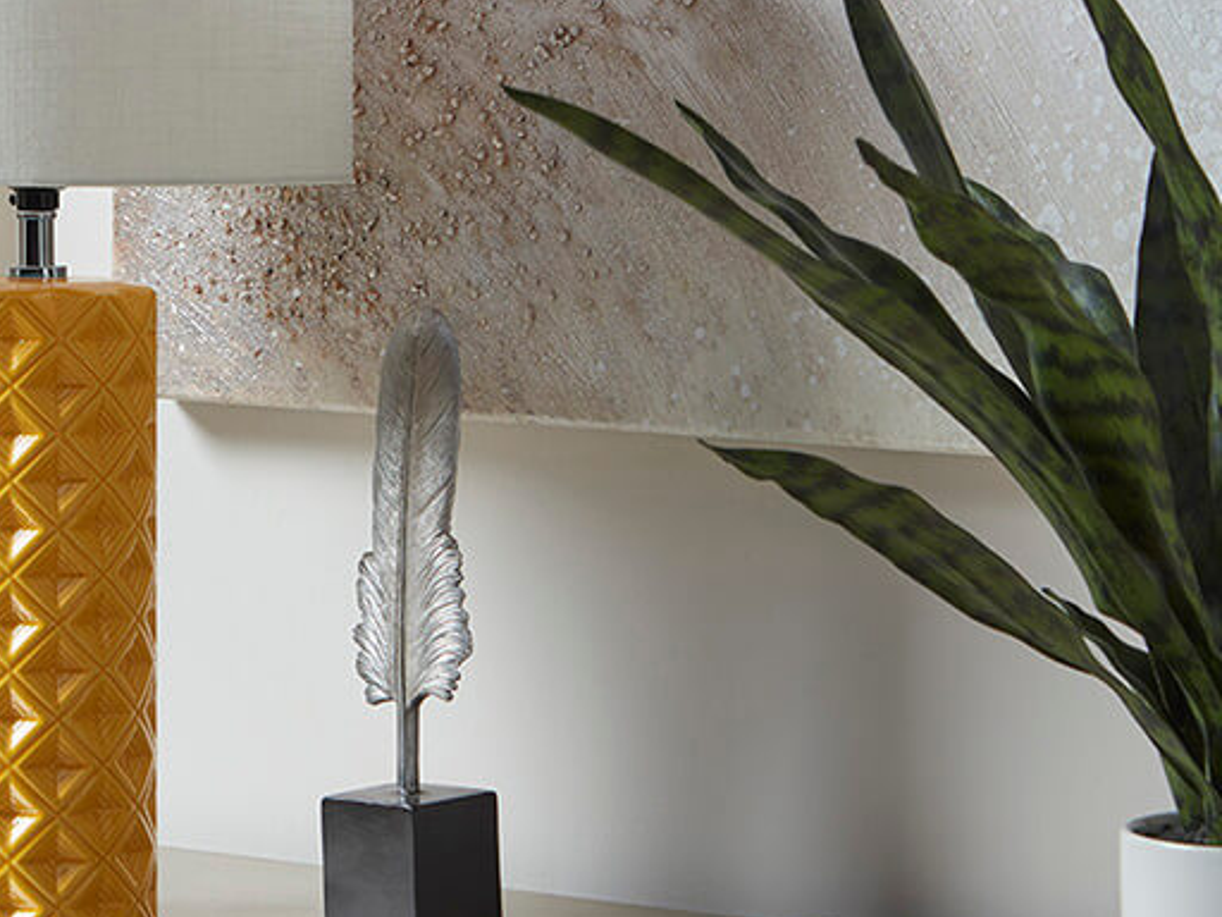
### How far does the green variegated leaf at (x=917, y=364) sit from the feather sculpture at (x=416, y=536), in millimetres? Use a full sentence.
The vector from the feather sculpture at (x=416, y=536) to the green variegated leaf at (x=917, y=364) has a length of 334 mm.

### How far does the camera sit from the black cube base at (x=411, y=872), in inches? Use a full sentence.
The camera is separated from the black cube base at (x=411, y=872) by 81.4 in.

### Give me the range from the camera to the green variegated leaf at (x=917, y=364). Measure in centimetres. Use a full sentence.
Looking through the camera, the green variegated leaf at (x=917, y=364) is about 184.2 cm away.

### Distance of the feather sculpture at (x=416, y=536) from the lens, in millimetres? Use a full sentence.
The feather sculpture at (x=416, y=536) has a depth from the camera of 2103 mm.

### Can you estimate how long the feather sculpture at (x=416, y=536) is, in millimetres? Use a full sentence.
The true length of the feather sculpture at (x=416, y=536), not its pixel size, is 219 mm.

